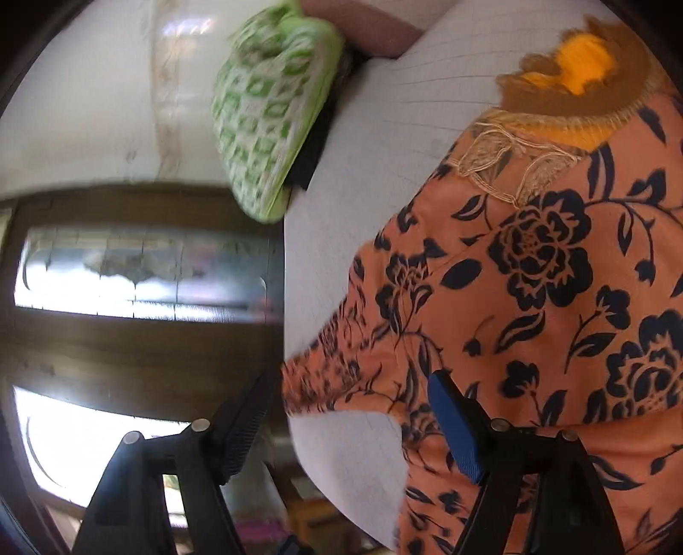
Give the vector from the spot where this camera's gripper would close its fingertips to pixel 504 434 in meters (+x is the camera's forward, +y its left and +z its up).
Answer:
(-0.064, -0.050, -0.006)

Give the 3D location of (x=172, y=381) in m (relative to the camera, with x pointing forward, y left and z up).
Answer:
(0.798, 0.635, -0.301)

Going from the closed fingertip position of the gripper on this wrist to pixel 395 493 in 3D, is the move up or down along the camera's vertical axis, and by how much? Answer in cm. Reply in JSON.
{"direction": "down", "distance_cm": 13.6}

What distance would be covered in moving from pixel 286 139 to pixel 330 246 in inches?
9.31

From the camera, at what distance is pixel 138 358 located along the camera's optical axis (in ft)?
2.47

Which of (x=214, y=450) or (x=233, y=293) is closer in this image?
(x=214, y=450)

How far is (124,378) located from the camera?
2.342ft

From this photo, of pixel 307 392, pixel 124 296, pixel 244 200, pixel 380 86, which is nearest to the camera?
pixel 380 86

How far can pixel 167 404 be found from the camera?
76.9cm

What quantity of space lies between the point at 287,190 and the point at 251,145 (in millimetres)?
208

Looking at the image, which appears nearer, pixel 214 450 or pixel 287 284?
pixel 214 450

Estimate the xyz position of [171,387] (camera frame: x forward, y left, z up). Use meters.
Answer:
(0.790, 0.639, -0.323)

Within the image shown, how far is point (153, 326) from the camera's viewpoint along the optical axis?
0.80 metres

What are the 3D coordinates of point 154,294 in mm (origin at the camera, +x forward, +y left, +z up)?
(821, 721, 21)

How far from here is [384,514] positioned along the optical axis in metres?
0.20

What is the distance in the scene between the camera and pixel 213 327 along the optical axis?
0.91 meters

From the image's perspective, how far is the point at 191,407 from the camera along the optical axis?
31.72 inches

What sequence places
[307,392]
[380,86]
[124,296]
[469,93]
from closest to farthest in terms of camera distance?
[469,93], [380,86], [307,392], [124,296]

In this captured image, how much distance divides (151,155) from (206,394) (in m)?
1.02

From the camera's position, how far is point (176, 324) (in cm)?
84.5

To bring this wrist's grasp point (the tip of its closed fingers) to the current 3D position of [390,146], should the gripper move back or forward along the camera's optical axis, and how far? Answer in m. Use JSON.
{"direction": "forward", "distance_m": 0.113}

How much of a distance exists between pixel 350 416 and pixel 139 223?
109.8cm

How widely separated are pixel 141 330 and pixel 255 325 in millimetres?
462

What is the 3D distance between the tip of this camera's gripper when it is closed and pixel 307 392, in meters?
0.29

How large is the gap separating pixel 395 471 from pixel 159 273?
102.7 centimetres

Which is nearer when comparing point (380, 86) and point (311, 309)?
point (380, 86)

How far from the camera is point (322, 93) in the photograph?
34.9 centimetres
